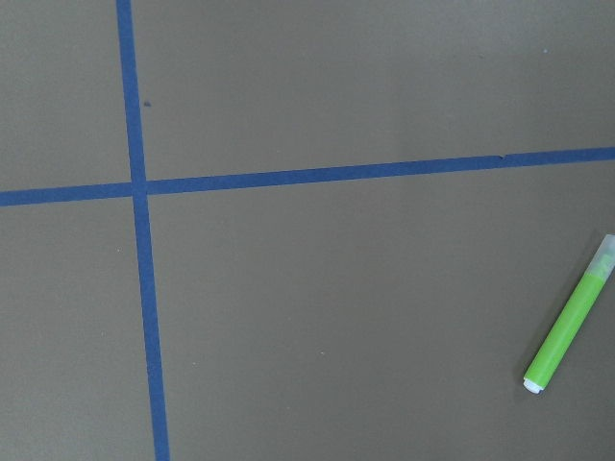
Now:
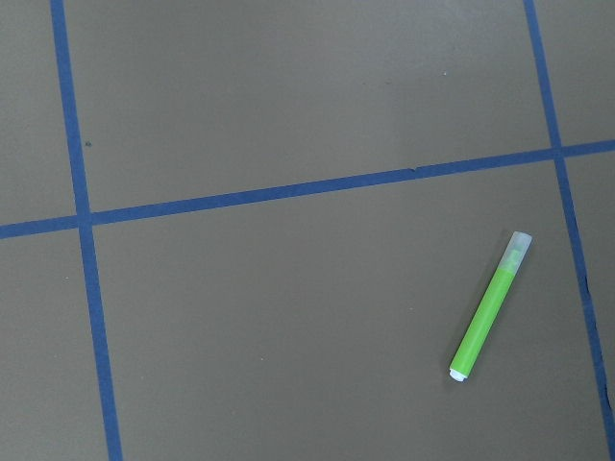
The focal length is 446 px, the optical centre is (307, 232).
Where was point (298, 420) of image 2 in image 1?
[356, 421]
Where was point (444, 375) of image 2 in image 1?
[517, 384]
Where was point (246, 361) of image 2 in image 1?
[305, 354]
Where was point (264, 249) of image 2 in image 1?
[332, 234]
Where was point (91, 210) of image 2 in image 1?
[147, 178]
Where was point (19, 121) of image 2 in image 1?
[73, 73]
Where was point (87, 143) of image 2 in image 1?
[146, 103]
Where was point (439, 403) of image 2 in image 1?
[508, 414]
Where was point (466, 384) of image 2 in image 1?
[541, 396]
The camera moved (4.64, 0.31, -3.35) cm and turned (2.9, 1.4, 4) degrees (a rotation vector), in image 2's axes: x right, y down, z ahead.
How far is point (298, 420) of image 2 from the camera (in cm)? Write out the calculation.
In image 1: (356, 421)
Lens distortion: small
Corrected for the turn = (356, 421) rotated by (-2.9, -1.4, -4) degrees = (360, 444)
Shift in x = 360 - 298 = 62 px
Pixels from centre = 360 - 307 = 53 px
Depth = (focal length * move right - pixels from centre * move ahead) / shift = (446 * 4.64 - 53 * (-3.35)) / 62 = (2069.44 - (-177.55)) / 62 = 2246.99 / 62 = 36.2 cm
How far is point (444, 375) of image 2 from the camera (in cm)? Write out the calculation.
In image 1: (517, 384)
Lens distortion: small
Corrected for the turn = (517, 384) rotated by (-2.9, -1.4, -4) degrees = (518, 393)
Shift in x = 518 - 444 = 74 px
Pixels from centre = 518 - 307 = 211 px
Depth = (focal length * move right - pixels from centre * move ahead) / shift = (446 * 4.64 - 211 * (-3.35)) / 74 = (2069.44 - (-706.85)) / 74 = 2776.29 / 74 = 37.5 cm
